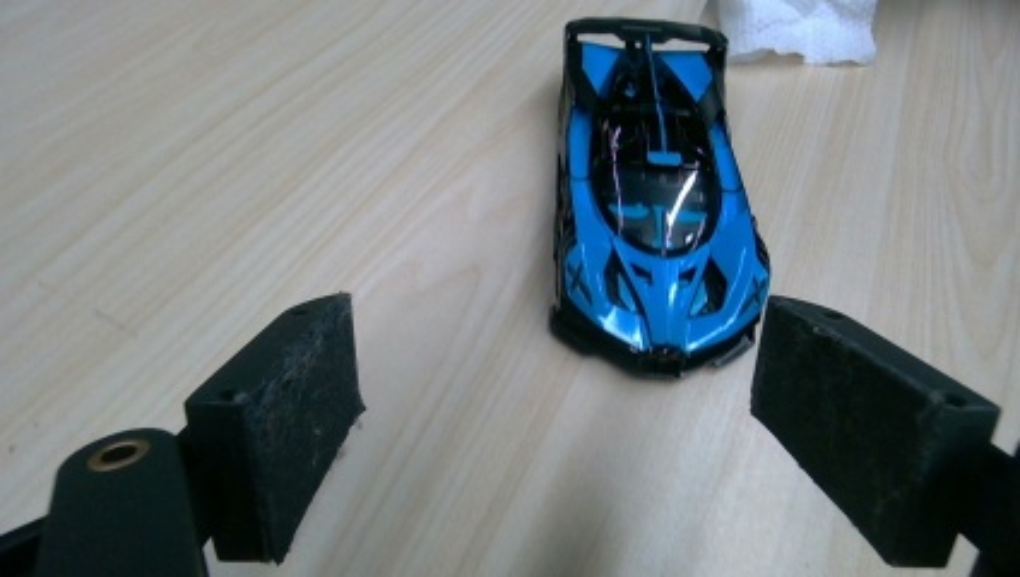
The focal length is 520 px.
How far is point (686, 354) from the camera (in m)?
0.156
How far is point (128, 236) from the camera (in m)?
0.191
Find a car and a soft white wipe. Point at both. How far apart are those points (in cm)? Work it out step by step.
Car: at (660, 253), depth ≈ 16.5 cm
Soft white wipe: at (819, 30), depth ≈ 26.2 cm
Offset across the image ≈ 16.2 cm
Depth offset = 26.2 - 16.5 = 9.7 cm
Distance = √(offset across the image² + depth offset²) = √(16.2² + 9.7²) = 18.9 cm
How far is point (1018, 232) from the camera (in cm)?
20.8
